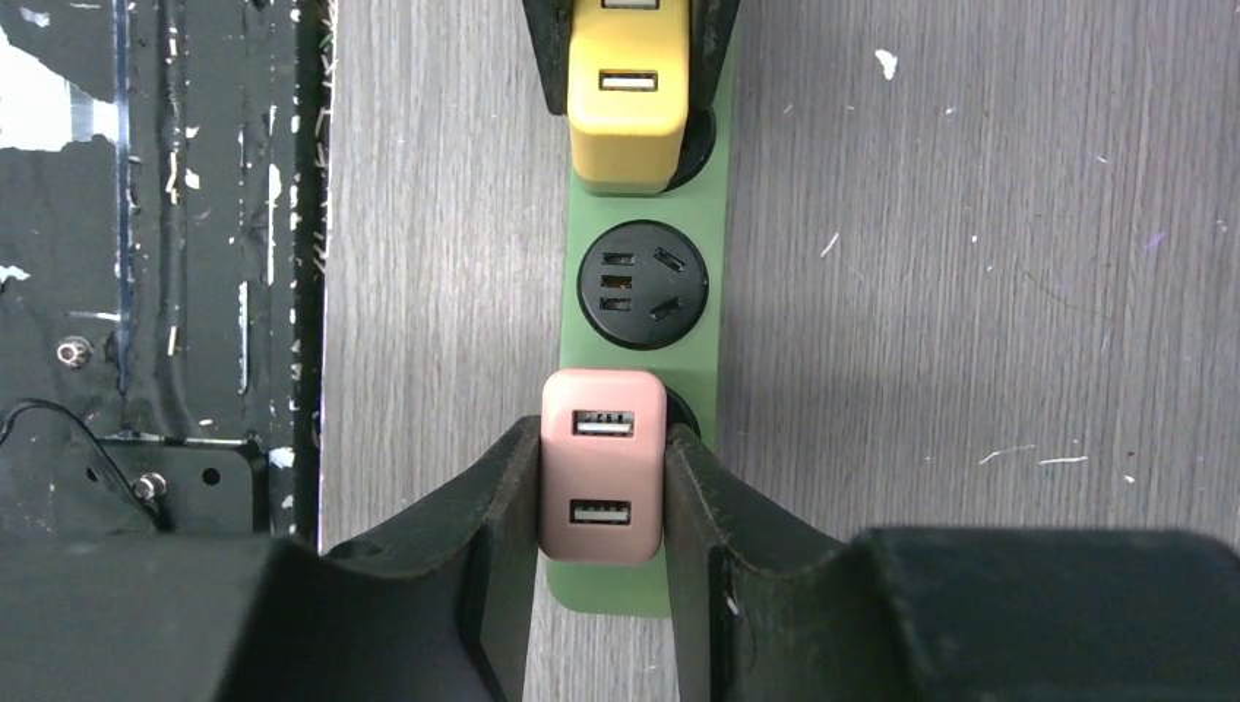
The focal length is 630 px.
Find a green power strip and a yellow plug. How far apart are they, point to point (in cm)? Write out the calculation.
Green power strip: at (591, 588), depth ≈ 17.1 cm
Yellow plug: at (630, 32), depth ≈ 13.2 cm
Difference across the image ≈ 13.1 cm
Depth difference = 17.1 − 13.2 = 3.9 cm
Distance = √(difference across the image² + depth difference²) = √(13.1² + 3.9²) = 13.7 cm
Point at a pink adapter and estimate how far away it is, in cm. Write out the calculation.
Position in the image: (604, 405)
Opposite edges: (600, 563), (605, 371)
Apparent span = √((605 − 600)² + (563 − 371)²) = 192 px
True span ≈ 3.9 cm
Distance from the camera = focal length × true span ÷ apparent span = 630 × 3.9 ÷ 192 = 12.8 cm
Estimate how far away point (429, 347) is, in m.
0.222
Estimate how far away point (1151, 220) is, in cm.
21.7
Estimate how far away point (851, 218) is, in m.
0.218
